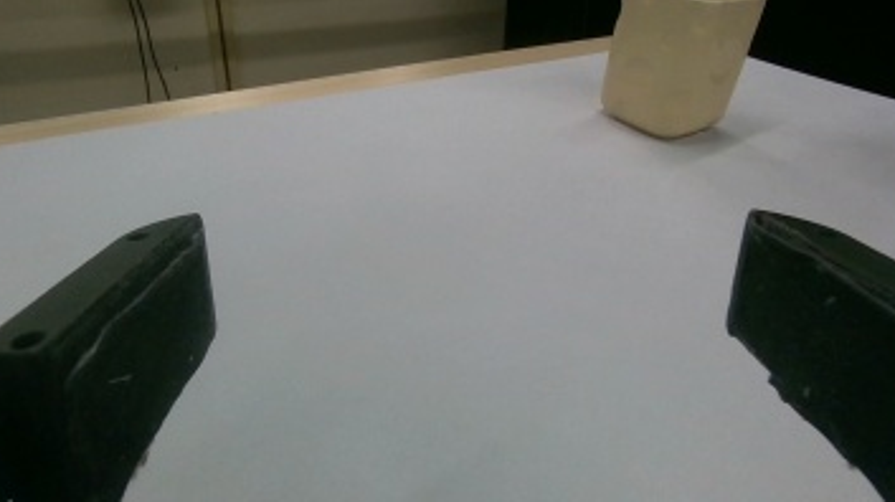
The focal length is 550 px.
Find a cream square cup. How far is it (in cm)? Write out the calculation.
Position in the image: (680, 54)
Opposite edges: (611, 41), (740, 71)
Size in the image = sqrt((740 - 611)**2 + (71 - 41)**2) = 132 px
Physical size ~ 9.9 cm
Distance from the camera = focal length * physical size / size in the image = 550 * 9.9 / 132 = 41.2 cm
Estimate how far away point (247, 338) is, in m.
0.24
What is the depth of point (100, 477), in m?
0.06
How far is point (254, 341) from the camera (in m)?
0.24
